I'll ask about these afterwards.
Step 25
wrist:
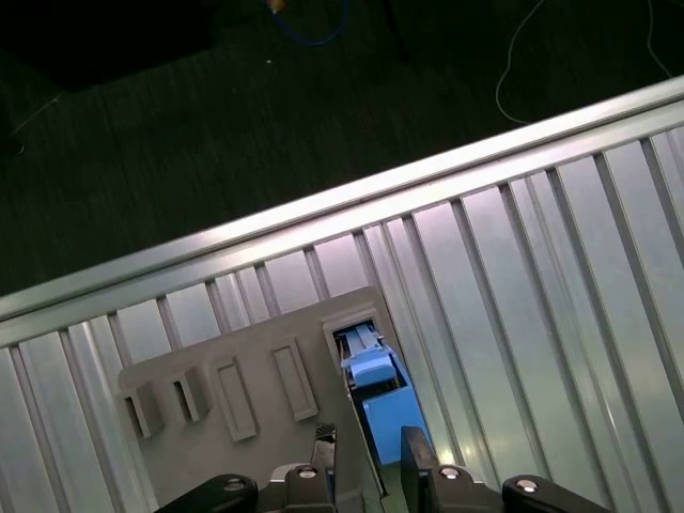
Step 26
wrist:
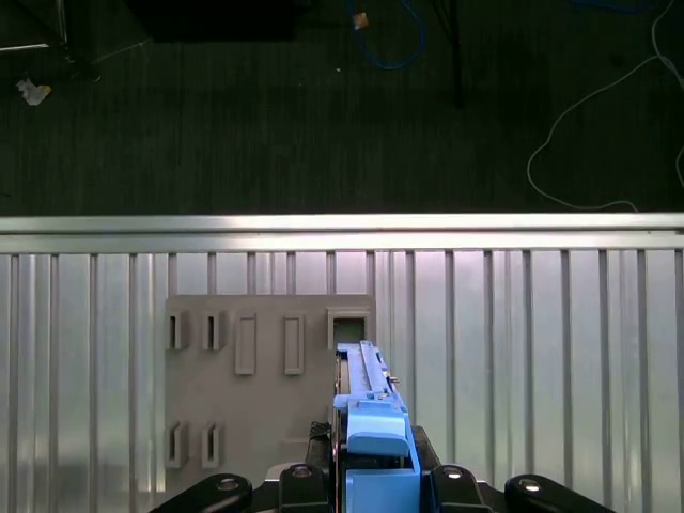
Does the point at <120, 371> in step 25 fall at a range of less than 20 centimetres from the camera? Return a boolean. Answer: false
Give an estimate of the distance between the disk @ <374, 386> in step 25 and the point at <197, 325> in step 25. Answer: Close to 19.0 centimetres.
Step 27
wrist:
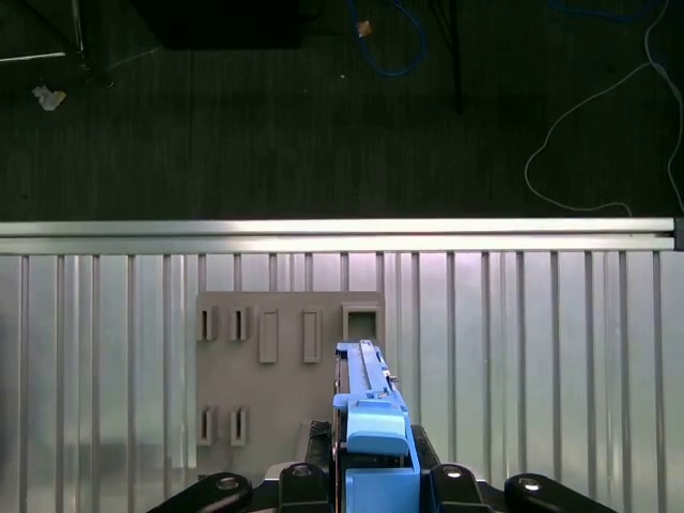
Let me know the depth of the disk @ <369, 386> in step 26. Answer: I'd estimate 16.4 centimetres.
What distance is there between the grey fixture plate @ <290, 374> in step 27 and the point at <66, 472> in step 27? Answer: Somewhere around 27.2 centimetres.
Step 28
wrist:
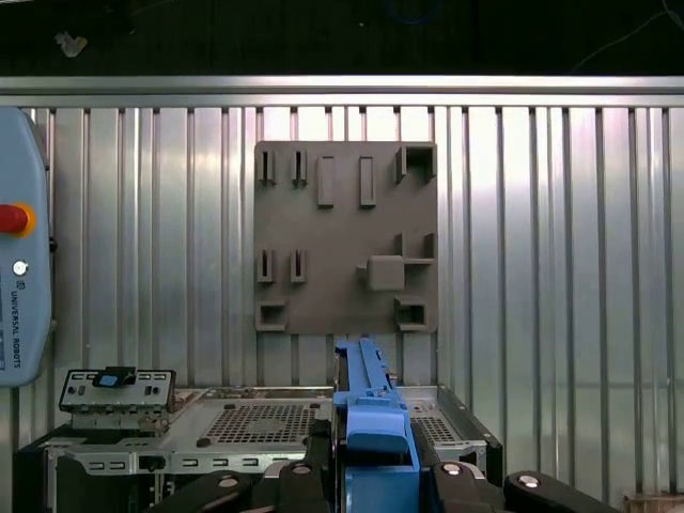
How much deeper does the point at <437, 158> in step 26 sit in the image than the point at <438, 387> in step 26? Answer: Estimated 83.6 centimetres.
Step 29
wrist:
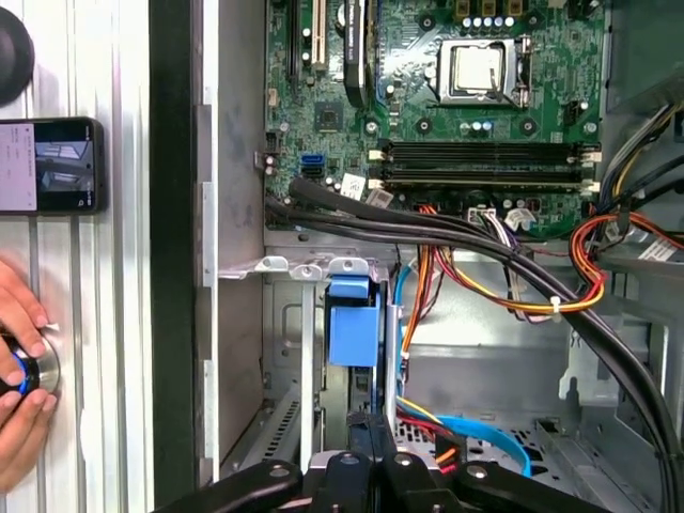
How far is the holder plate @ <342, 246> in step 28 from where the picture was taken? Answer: The camera is 47.4 centimetres from the holder plate @ <342, 246> in step 28.
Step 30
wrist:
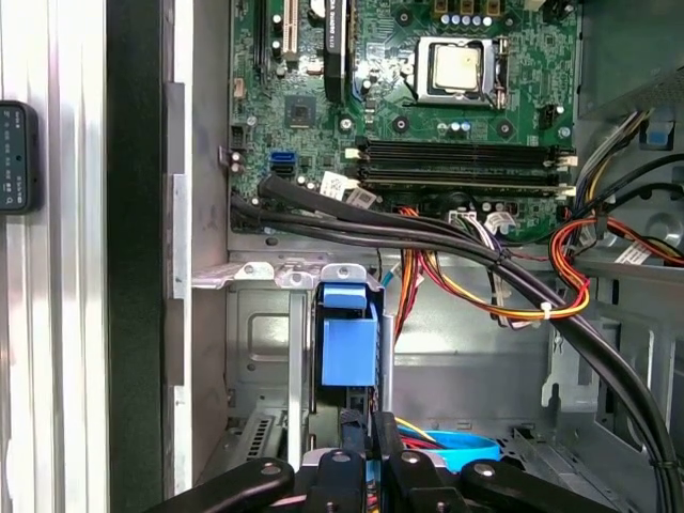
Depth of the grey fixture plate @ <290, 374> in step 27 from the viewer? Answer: I'd say 46.1 centimetres.
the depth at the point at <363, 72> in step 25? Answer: The point at <363, 72> in step 25 sits about 115.1 centimetres away.
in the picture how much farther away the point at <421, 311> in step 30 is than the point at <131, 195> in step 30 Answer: I'd say 18.1 centimetres.
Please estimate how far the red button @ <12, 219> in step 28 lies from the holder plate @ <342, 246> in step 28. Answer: Somewhere around 33.5 centimetres.
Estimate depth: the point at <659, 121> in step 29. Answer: Roughly 28.3 centimetres from the viewpoint.
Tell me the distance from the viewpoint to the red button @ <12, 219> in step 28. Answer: I'd say 41.7 centimetres.
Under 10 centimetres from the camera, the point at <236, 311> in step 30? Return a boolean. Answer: false
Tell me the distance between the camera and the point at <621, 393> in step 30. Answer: The depth is 20.8 centimetres.
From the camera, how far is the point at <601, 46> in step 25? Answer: Roughly 117.0 centimetres.
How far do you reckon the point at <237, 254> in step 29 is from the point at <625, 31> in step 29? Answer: That's roughly 30.6 centimetres.
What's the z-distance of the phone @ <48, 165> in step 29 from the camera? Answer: About 34.7 centimetres from the camera.
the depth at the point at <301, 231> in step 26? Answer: I'd say 42.6 centimetres.
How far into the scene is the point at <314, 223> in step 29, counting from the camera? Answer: The depth is 26.1 centimetres.
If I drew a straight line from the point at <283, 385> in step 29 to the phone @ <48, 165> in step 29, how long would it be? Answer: Somewhere around 26.7 centimetres.
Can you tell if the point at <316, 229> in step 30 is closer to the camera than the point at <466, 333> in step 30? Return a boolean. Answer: true
